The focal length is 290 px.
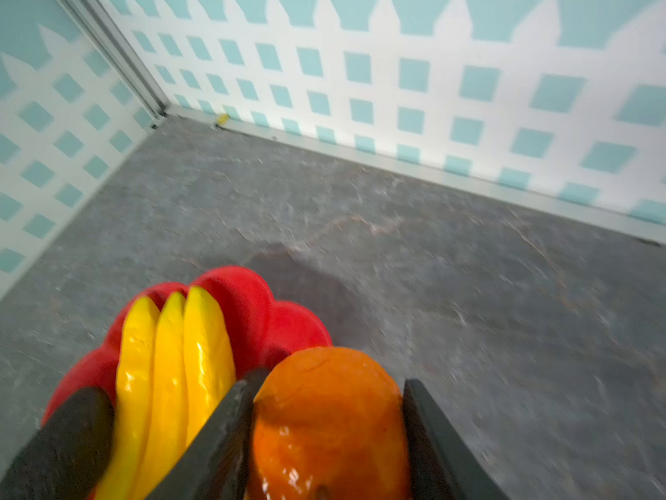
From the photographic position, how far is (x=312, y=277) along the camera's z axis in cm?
30.3

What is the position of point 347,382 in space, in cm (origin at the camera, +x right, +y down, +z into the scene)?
(0.4, 3.7, 8.8)

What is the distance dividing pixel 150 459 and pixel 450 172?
392 millimetres

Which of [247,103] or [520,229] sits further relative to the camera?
[247,103]

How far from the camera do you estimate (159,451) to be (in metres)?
0.227

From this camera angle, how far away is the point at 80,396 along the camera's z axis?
0.228 m

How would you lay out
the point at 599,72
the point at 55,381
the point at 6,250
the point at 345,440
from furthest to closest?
the point at 6,250 → the point at 55,381 → the point at 599,72 → the point at 345,440

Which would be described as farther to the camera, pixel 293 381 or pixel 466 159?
pixel 466 159

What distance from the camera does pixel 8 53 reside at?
35.9cm

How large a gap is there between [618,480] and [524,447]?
0.055 m

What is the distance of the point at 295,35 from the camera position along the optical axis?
0.990 feet

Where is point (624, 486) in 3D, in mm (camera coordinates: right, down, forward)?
(191, 145, 200)

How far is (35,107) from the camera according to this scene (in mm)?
398

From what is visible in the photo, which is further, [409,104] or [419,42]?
[409,104]

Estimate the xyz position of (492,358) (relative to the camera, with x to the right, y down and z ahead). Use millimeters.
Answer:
(131, 83, 243)

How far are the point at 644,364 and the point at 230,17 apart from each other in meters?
0.492

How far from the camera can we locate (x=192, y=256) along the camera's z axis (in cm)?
34.5

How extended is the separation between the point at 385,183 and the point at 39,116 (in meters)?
0.507

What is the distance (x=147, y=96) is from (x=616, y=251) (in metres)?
0.681

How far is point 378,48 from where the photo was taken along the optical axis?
0.274 m

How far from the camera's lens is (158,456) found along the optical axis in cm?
22.6

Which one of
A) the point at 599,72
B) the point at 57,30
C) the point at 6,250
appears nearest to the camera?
the point at 599,72

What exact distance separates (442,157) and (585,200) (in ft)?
0.490
